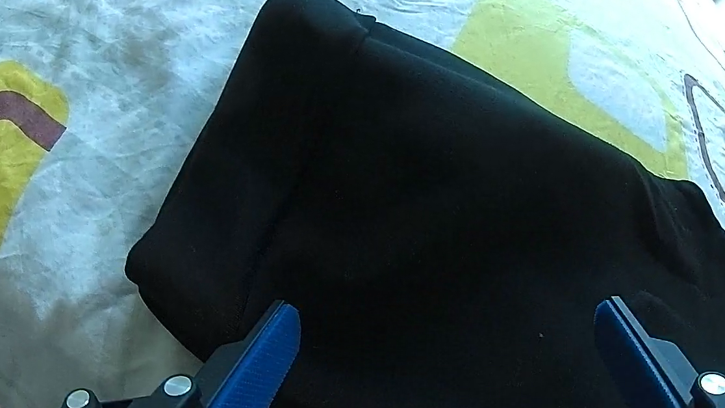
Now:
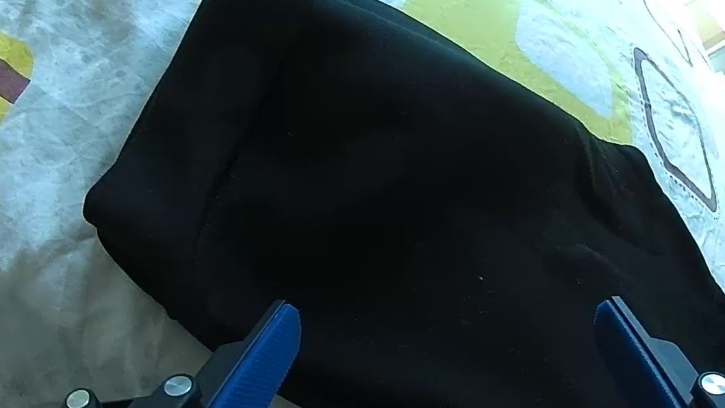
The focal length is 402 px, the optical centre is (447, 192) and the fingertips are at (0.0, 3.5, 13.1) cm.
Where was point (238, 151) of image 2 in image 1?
[283, 210]
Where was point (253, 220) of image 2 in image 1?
[301, 280]
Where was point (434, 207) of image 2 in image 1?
[494, 263]
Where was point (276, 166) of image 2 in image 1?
[325, 225]
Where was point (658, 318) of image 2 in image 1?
[713, 361]
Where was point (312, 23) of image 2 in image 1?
[358, 68]
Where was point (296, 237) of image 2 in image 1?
[347, 298]
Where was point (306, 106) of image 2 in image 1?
[357, 163]
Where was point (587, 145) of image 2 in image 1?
[647, 185]
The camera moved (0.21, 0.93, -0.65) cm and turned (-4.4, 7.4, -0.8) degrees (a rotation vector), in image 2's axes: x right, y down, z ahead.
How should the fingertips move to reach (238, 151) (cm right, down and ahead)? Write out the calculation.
Same point in image 1: (283, 210)
Lens distortion: too large to triangulate
Depth by eye ≈ 12.7 cm
Right of the camera ≈ -7.4 cm
Down from the camera ≈ -1.5 cm
From the fingertips = (right, down, depth) - fingertips = (-7.4, -1.5, 12.7) - (0.0, 3.5, 13.1) = (-7.4, -5.0, -0.4) cm
Between the fingers? no
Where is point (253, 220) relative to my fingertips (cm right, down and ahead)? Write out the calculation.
Same point in image 1: (301, 280)
Lens distortion: too large to triangulate
Depth by eye ≈ 12.4 cm
Right of the camera ≈ -6.6 cm
Down from the camera ≈ 0.9 cm
From the fingertips = (right, down, depth) - fingertips = (-6.6, 0.9, 12.4) - (0.0, 3.5, 13.1) = (-6.6, -2.6, -0.7) cm
Between the fingers? no
